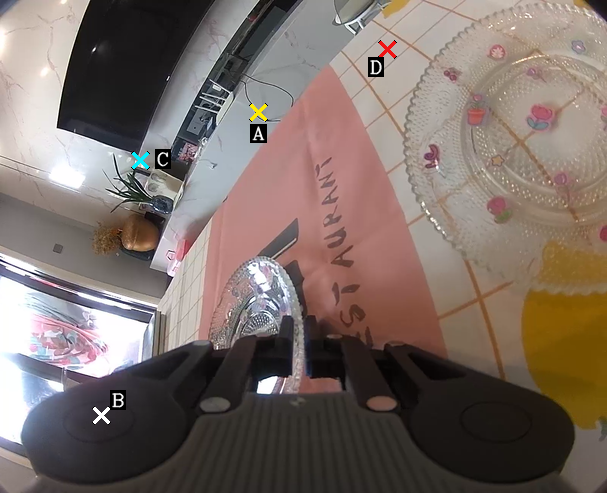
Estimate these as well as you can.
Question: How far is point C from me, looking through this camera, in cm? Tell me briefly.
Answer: Depth: 173.0cm.

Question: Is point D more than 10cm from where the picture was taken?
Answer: Yes.

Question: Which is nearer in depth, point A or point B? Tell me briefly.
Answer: point B

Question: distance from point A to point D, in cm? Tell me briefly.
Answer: Just about 134.1cm.

